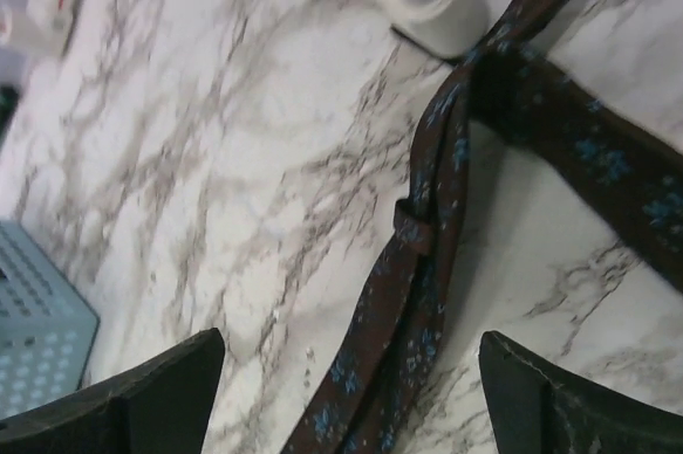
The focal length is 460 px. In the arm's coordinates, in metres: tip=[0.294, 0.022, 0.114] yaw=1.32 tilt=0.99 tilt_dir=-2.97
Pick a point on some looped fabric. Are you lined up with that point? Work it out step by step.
Looped fabric: pixel (663, 204)
Spot straight below the gripper: (441, 325)
Offset right in the image ~ 0.088 m
Offset up in the image ~ 0.044 m
Image right, in the arm's axes = (cos(yaw), sin(yaw)) = (cos(1.32), sin(1.32)) = (0.248, 0.969)
Image up, in the arm's axes = (-sin(yaw), cos(yaw)) = (-0.969, 0.248)
Move = offset right * image right + offset up * image up = 0.088 * (0.248, 0.969) + 0.044 * (-0.969, 0.248) = (-0.021, 0.096) m
Target = tip + move = (0.294, 0.022) + (-0.021, 0.096) = (0.273, 0.118) m
Length of the move = sqrt((-0.021)**2 + 0.096**2) = 0.098 m
Lined up (within 0.02 m)? 0.098 >= 0.02, so no
